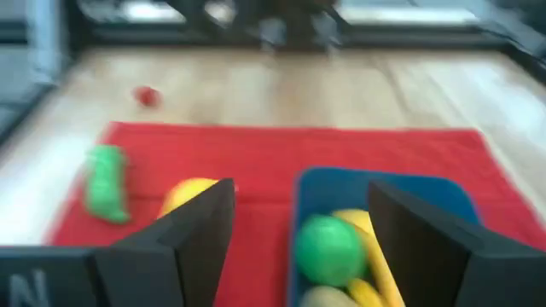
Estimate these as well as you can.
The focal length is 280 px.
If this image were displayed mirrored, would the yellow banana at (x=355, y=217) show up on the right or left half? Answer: left
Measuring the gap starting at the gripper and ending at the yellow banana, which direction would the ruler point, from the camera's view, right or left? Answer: right
